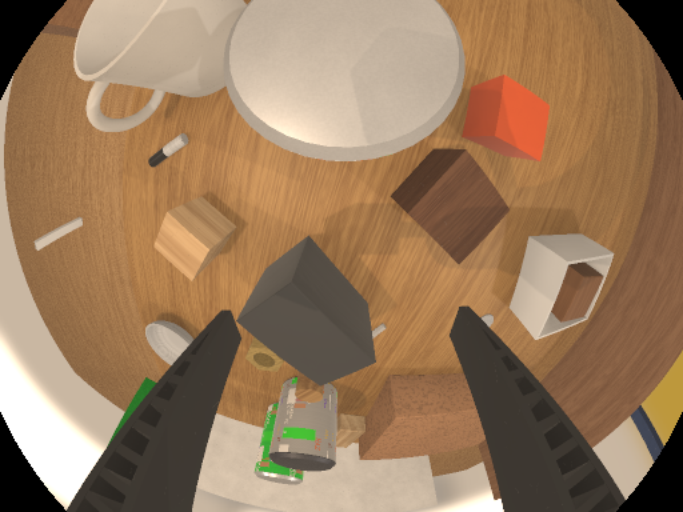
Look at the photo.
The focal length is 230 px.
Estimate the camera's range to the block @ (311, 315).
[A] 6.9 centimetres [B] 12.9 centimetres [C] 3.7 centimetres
[B]
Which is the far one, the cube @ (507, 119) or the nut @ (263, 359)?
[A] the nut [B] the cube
[A]
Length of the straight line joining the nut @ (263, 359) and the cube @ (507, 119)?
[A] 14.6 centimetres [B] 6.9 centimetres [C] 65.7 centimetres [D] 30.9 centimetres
[D]
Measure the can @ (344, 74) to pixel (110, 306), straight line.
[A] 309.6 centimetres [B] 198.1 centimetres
[B]
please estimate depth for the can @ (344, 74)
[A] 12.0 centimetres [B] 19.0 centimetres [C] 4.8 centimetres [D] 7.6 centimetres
[C]
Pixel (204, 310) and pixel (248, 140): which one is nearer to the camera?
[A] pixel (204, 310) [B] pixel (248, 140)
[B]
